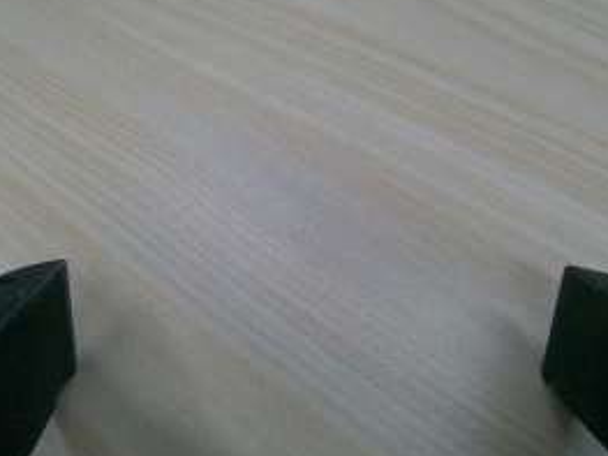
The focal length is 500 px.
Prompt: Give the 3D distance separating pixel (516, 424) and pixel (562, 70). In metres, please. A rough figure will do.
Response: 0.10 meters.

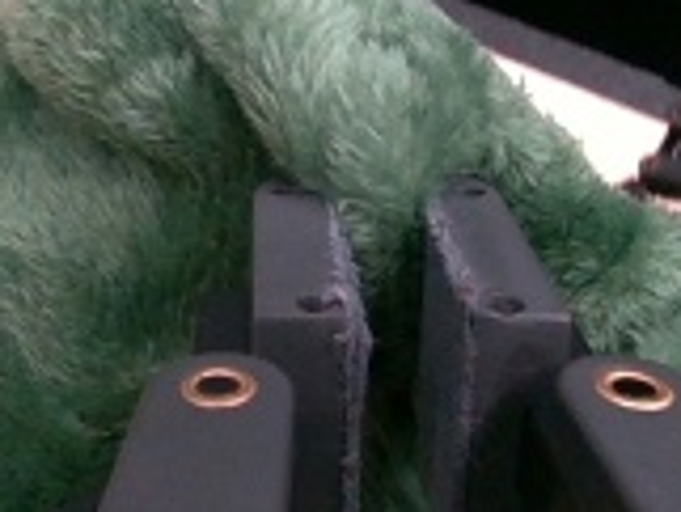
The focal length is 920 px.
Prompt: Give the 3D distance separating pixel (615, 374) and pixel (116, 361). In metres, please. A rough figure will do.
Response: 0.06 meters.

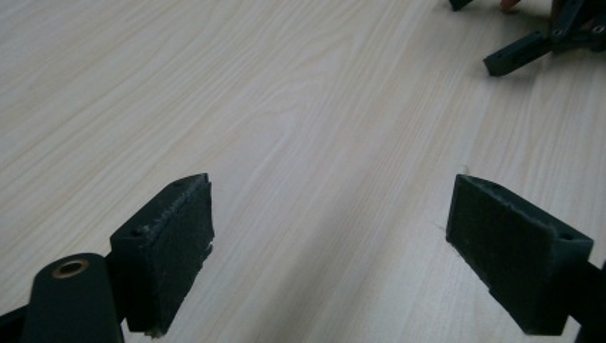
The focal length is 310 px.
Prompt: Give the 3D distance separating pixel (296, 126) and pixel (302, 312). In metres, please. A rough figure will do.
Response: 0.13 meters.

